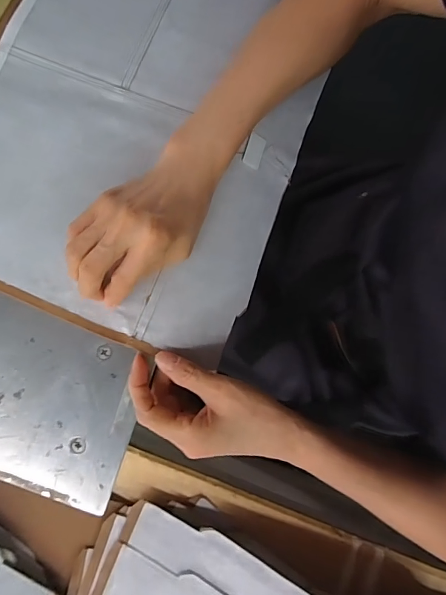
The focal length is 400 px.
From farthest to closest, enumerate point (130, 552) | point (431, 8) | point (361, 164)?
point (361, 164)
point (130, 552)
point (431, 8)

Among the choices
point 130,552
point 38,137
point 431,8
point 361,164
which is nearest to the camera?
point 431,8

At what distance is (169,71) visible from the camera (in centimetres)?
34.5

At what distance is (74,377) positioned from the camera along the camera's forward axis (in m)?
0.327

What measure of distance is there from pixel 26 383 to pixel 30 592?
8.71 inches

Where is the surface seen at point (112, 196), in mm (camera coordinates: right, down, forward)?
(-84, -77, 287)

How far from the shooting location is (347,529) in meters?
0.468

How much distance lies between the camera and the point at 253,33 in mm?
299

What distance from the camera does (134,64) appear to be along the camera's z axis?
342mm

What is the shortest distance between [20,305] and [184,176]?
6.85 inches

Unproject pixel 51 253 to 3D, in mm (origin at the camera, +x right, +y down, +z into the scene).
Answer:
(-145, -39, 324)

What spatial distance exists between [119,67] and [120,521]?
1.462ft

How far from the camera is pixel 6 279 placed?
1.058 ft

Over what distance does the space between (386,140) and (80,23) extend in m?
0.451

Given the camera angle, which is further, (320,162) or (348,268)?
(320,162)

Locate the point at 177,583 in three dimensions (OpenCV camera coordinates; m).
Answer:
(-0.045, 0.267, 0.408)

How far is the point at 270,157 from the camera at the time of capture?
0.375m

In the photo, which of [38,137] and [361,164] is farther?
[361,164]

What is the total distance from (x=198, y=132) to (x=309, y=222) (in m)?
0.256

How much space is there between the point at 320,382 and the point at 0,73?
1.584 ft

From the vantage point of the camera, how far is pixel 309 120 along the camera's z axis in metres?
0.399

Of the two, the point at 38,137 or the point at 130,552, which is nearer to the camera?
the point at 38,137

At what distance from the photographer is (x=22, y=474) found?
318 millimetres
